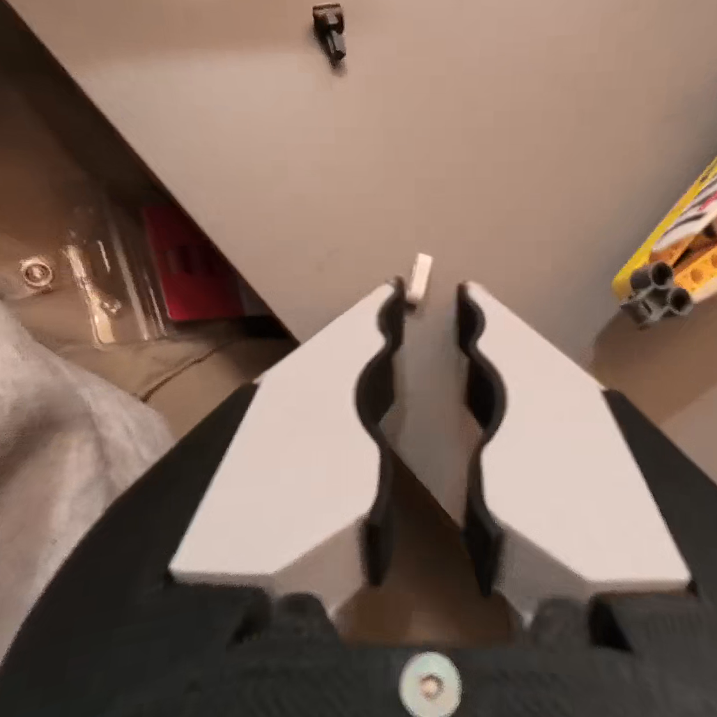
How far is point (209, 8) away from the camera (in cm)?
15.3

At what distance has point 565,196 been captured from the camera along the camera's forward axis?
0.160 meters

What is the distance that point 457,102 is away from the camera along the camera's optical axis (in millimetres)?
158

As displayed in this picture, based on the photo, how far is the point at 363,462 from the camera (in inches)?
3.16

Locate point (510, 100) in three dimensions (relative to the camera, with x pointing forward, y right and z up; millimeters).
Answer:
(159, 51, 85)

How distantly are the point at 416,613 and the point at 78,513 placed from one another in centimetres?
9.9

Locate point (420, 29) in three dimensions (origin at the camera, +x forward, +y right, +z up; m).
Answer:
(0.157, 0.021, 0.105)

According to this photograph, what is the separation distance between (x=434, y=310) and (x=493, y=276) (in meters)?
0.023

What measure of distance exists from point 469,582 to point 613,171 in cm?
14.5

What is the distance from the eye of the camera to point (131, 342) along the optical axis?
8.32 inches

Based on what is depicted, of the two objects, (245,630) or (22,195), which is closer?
(245,630)

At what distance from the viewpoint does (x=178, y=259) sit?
224 mm

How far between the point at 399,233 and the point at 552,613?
12.0 cm

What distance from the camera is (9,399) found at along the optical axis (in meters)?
0.127

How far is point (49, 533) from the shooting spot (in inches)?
5.30
